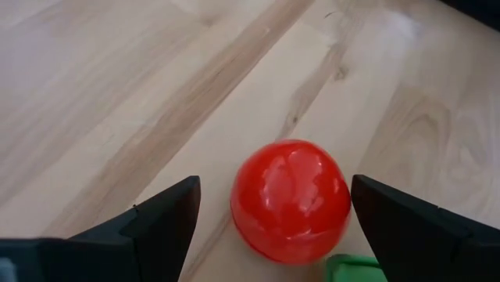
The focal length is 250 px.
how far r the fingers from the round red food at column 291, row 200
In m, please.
0.016 m.

